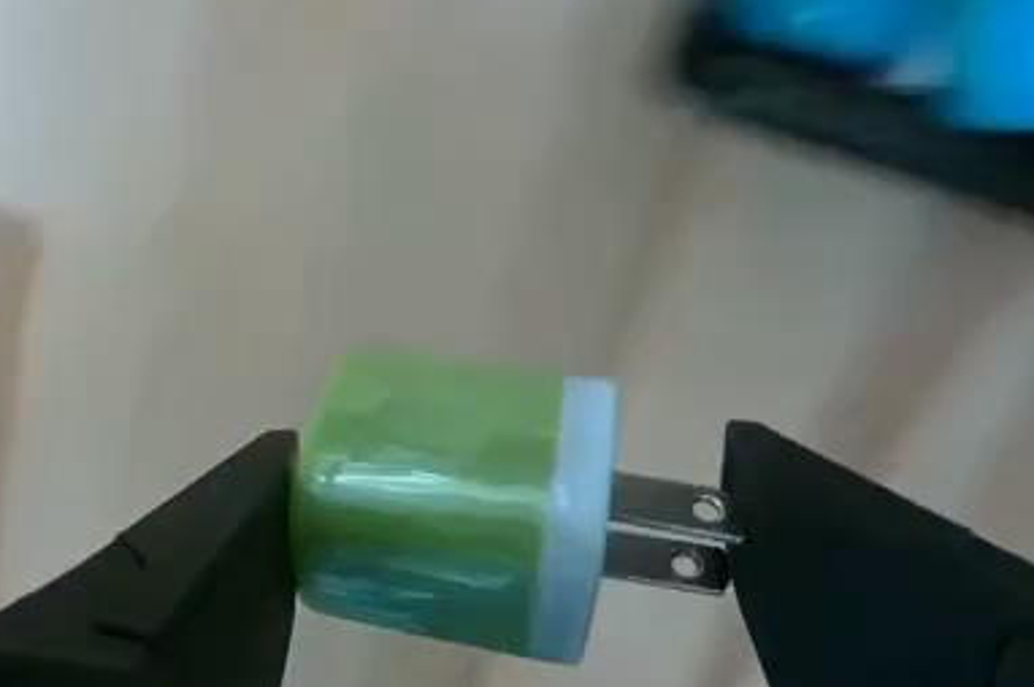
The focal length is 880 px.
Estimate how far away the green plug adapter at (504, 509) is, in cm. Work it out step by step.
Real span ≈ 4.8 cm
Opposite edges: (293, 481), (739, 542)
Span in the image = √((739 - 293)² + (542 - 481)²) = 450 px
Depth = focal length · real span / span in the image = 880 · 4.8 / 450 = 9.4 cm
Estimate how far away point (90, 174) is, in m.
0.21
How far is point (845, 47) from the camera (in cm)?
15.2
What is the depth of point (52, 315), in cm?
22.2
